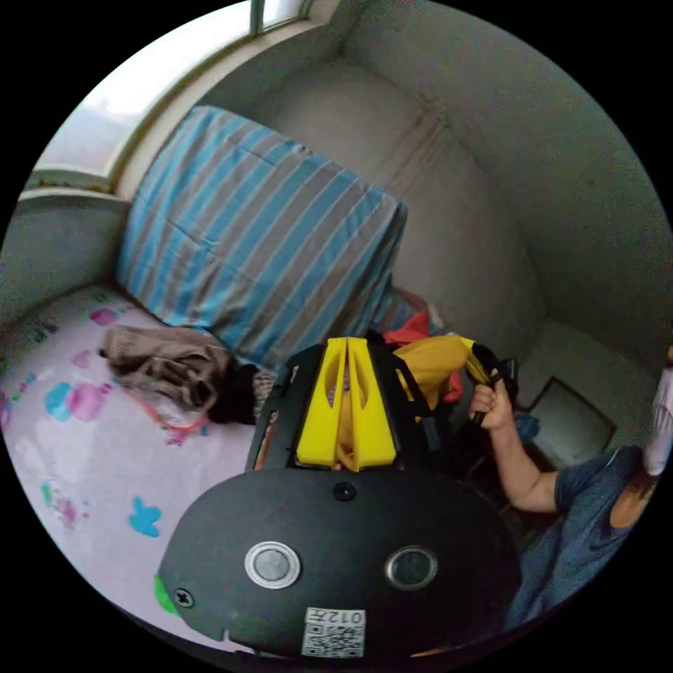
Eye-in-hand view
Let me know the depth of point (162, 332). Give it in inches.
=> Its depth is about 21.7 inches.
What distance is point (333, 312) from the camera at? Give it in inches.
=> Maybe 31.3 inches.
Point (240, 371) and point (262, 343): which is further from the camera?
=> Probably point (262, 343).
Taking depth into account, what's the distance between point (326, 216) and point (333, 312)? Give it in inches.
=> About 14.8 inches apart.
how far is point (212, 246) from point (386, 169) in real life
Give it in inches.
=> Around 52.3 inches, point to point.
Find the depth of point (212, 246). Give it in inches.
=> 23.1 inches from the camera.
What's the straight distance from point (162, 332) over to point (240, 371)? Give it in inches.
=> Approximately 13.4 inches.
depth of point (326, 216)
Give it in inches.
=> Estimated at 25.7 inches.
